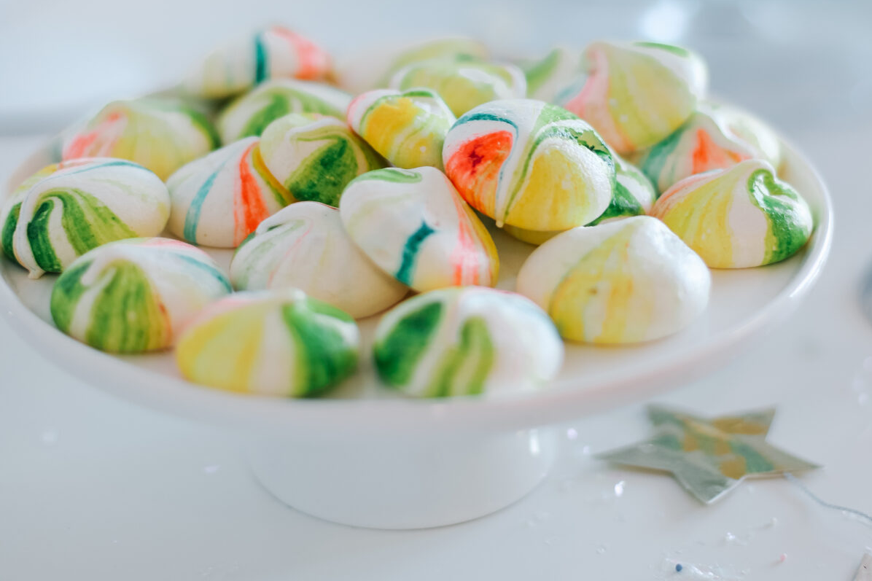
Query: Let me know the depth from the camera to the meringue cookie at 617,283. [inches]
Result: 20.7 inches
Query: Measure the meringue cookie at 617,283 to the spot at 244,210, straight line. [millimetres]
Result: 91 millimetres
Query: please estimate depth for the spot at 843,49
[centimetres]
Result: 81.8 centimetres
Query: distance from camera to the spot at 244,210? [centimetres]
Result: 55.8 centimetres
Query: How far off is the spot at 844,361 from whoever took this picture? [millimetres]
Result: 645 millimetres
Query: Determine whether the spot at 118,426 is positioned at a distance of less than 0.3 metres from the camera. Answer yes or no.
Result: No
